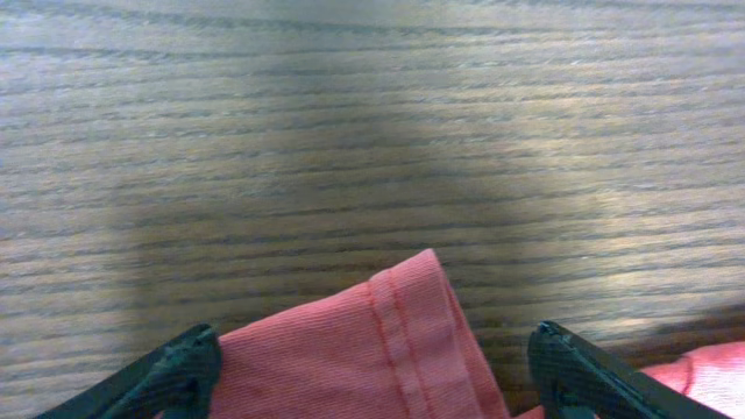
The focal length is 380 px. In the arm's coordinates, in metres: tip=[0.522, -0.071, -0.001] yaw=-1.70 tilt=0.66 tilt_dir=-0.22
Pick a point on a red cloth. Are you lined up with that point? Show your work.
Red cloth: pixel (368, 354)
Going straight down, the gripper lands at: (371, 342)
Error right in the picture ≈ -0.001 m
Error up in the picture ≈ -0.003 m
Picture right, in the arm's axes = (cos(yaw), sin(yaw)) = (cos(-1.70), sin(-1.70)) = (-0.129, -0.992)
Picture up, in the arm's axes = (-sin(yaw), cos(yaw)) = (0.992, -0.129)
Move = error right × picture right + error up × picture up = -0.001 × (-0.129, -0.992) + (-0.003) × (0.992, -0.129) = (-0.003, 0.001) m
New position = tip + move = (0.522, -0.071) + (-0.003, 0.001) = (0.519, -0.070) m
Length of the move = √((-0.003)² + 0.001²) = 0.003 m
Lined up (within 0.02 m)? 0.003 < 0.02, so yes
